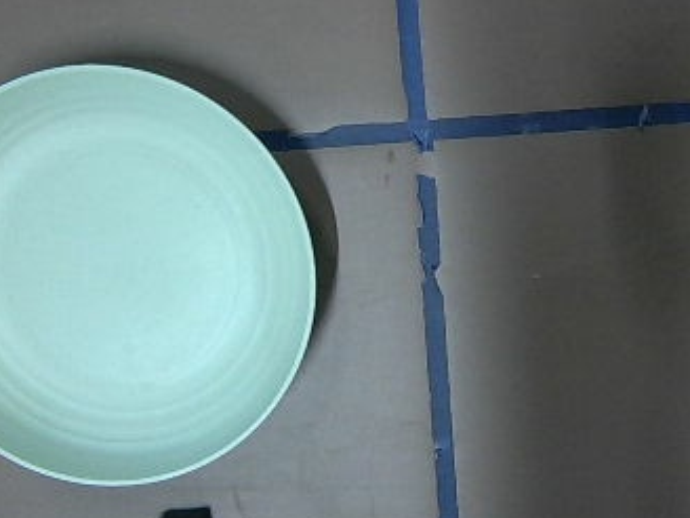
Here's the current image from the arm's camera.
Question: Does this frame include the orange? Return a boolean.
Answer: False

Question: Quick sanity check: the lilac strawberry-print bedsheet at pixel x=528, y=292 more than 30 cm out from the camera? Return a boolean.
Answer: Not in view.

